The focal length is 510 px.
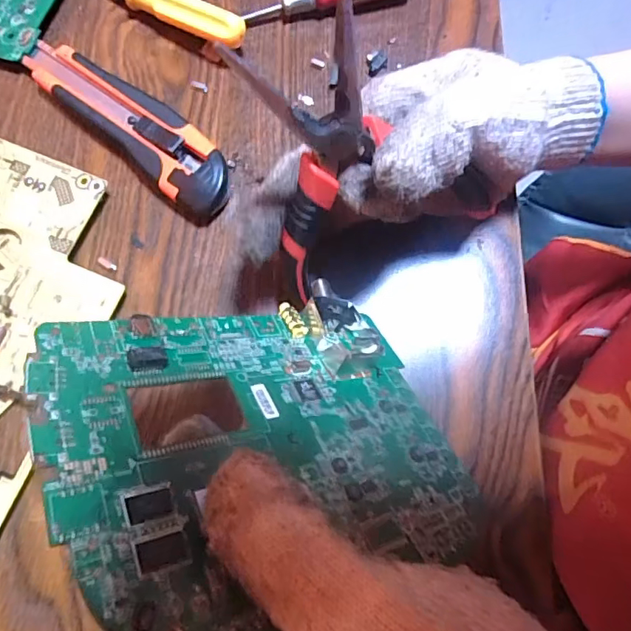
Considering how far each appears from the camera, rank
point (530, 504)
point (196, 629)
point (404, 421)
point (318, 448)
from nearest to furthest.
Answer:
point (196, 629), point (318, 448), point (404, 421), point (530, 504)

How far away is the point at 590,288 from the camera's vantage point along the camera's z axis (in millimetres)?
440

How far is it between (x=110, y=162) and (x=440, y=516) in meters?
0.254

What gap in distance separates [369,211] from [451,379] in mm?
112

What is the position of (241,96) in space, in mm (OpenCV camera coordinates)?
(-46, -137, 306)

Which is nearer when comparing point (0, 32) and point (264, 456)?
point (264, 456)

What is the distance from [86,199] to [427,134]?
0.633 feet

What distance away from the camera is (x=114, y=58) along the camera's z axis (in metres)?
0.309

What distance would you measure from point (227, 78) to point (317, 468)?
241 mm

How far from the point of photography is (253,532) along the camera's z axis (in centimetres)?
13.9

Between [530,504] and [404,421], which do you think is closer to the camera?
[404,421]

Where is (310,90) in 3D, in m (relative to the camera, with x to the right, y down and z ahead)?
(-0.003, -0.140, 0.305)

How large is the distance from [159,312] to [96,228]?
0.209 feet

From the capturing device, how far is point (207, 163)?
0.278 m

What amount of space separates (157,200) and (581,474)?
10.47 inches

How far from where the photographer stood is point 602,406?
0.809 feet

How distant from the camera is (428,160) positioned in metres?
0.187

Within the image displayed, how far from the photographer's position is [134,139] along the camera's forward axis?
0.281m

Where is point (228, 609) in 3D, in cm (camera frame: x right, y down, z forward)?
(-2.3, 7.6, 14.2)

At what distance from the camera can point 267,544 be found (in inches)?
5.41

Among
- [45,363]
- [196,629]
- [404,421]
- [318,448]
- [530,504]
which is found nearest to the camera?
[196,629]

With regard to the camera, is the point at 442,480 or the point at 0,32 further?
the point at 0,32

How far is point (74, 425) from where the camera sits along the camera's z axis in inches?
6.16
